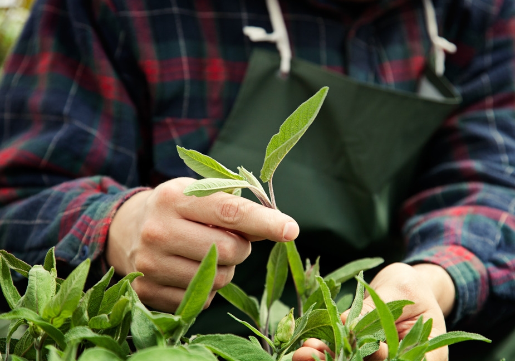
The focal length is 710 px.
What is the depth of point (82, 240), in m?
0.839
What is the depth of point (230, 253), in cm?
67.1
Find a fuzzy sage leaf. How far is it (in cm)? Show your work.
Location: (291, 133)
Endpoints: (260, 176), (325, 86)
Size in pixels = sqrt((325 - 260)^2 + (176 - 86)^2) = 111 px
Actual size: about 9.0 cm
Distance from the camera = focal length * actual size / size in pixels = 710 * 9.0 / 111 = 57.6 cm
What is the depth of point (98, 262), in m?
0.836
